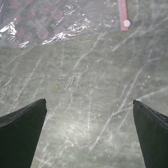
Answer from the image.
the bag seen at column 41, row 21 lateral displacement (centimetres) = 13.5 to the left
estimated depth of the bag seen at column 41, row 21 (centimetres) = 38.7
